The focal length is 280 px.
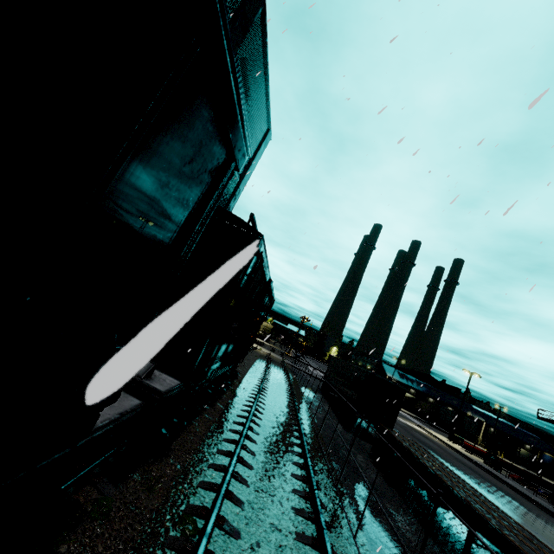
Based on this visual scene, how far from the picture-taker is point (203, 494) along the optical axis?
508 centimetres

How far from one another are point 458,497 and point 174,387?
9270mm

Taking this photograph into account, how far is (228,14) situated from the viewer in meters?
9.95

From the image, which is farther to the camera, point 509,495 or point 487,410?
point 487,410

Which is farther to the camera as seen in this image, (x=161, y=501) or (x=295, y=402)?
(x=295, y=402)

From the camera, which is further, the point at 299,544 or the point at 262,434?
the point at 262,434

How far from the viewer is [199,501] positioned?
4.86 m

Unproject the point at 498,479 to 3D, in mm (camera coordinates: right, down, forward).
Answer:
(20660, 18962, 25875)

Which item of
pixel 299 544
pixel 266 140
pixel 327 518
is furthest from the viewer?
pixel 266 140

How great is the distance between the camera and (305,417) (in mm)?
13922

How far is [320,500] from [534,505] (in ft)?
92.2

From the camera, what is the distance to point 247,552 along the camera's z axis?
13.9ft

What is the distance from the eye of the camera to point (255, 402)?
11438mm

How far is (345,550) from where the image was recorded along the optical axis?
5.38 meters

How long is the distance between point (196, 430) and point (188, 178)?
23.6 ft

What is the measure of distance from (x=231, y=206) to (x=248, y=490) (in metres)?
15.2

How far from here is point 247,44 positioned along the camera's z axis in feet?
39.0

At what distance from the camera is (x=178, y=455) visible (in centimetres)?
597

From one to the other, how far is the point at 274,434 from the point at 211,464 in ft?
13.2

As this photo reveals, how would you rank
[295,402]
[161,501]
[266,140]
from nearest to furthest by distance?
[161,501], [295,402], [266,140]

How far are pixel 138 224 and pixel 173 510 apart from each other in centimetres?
486

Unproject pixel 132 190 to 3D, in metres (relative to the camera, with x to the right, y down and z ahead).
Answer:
(-0.97, -0.58, 1.86)

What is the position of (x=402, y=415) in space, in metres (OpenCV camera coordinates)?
(22.45, 24.61, 49.38)
